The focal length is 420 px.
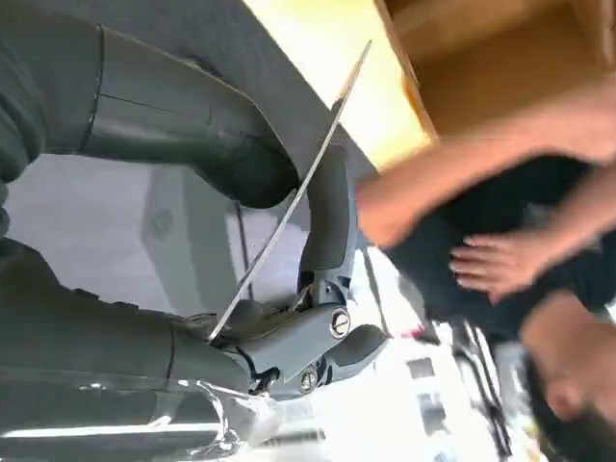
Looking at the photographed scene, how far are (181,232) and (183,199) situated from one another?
10.2cm

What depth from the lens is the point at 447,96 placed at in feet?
0.869

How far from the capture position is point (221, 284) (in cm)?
125.9

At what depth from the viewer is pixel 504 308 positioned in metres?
0.746

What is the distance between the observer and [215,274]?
1255mm

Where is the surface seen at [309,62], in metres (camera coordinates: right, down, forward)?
(0.001, -0.155, 0.381)

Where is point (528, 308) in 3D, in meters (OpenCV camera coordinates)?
(0.395, 0.139, 0.754)

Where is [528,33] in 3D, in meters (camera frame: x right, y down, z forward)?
(0.131, -0.118, 0.251)

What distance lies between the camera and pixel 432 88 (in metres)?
0.271

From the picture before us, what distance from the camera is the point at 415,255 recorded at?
740mm

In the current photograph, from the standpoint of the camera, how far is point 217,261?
1.279 meters

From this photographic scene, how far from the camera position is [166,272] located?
126.6 cm

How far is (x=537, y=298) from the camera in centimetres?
75.6
